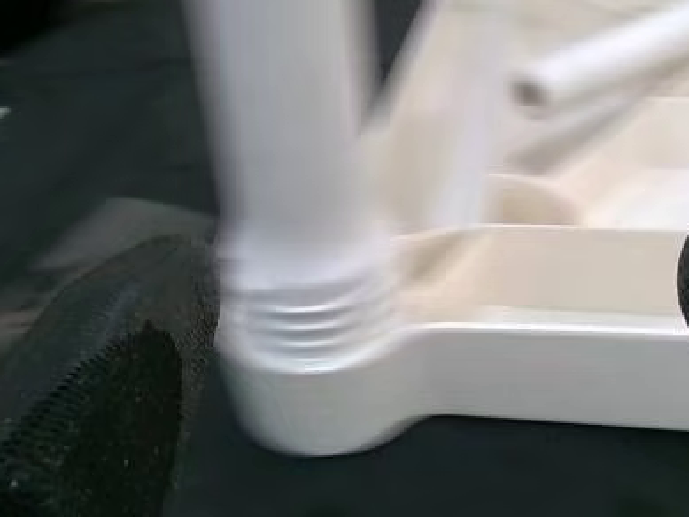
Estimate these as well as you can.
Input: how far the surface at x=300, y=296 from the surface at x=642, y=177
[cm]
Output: About 15.1 centimetres
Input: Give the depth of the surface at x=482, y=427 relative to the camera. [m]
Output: About 0.180 metres
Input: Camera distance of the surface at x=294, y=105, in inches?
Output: About 6.0 inches
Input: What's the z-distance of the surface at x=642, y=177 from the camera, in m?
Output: About 0.256 metres
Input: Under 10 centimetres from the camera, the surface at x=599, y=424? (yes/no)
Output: No
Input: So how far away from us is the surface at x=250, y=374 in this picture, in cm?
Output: About 17.9 centimetres
